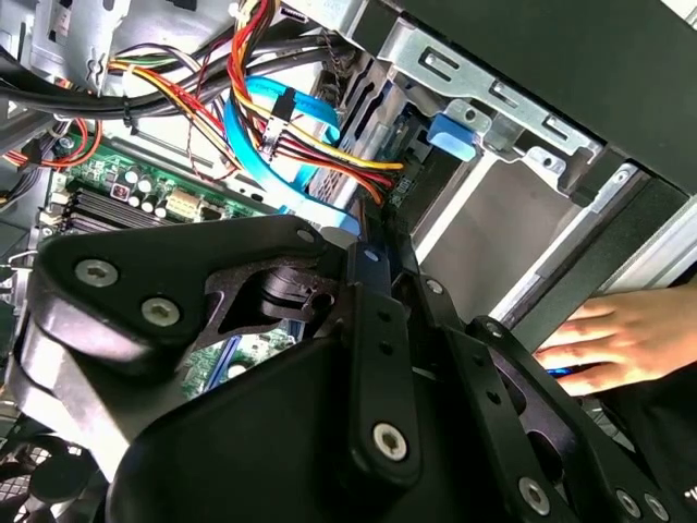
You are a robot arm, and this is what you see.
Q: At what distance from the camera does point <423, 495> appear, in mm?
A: It's about 66 mm away.
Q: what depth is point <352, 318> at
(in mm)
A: Close to 89 mm.
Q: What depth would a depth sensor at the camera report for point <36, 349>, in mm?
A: 71 mm or so.
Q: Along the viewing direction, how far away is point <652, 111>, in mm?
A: Somewhere near 133 mm.
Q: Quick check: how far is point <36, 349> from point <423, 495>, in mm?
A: Straight line: 67 mm.
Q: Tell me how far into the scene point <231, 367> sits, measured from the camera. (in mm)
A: Its depth is about 394 mm.
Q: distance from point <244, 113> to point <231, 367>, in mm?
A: Just about 297 mm.
